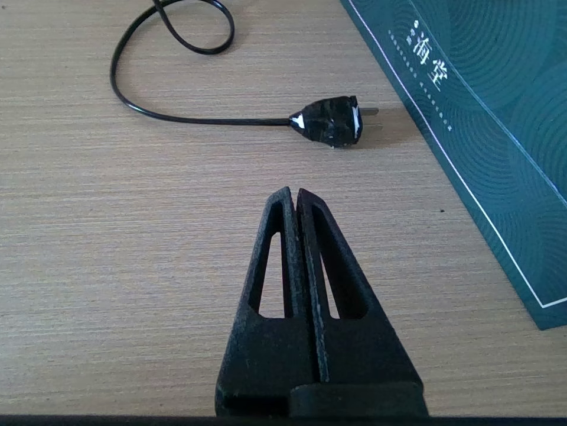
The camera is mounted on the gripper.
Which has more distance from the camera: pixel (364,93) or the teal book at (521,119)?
Pixel (364,93) is deeper.
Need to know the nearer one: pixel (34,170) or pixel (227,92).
The closer one is pixel (34,170).
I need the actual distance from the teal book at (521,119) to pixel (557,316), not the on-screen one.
Best guess: 0.117 meters.
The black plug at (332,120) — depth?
Close to 0.258 meters.
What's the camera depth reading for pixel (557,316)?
Pixel (557,316) sits about 0.230 meters away.
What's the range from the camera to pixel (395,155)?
Approximately 0.278 meters.
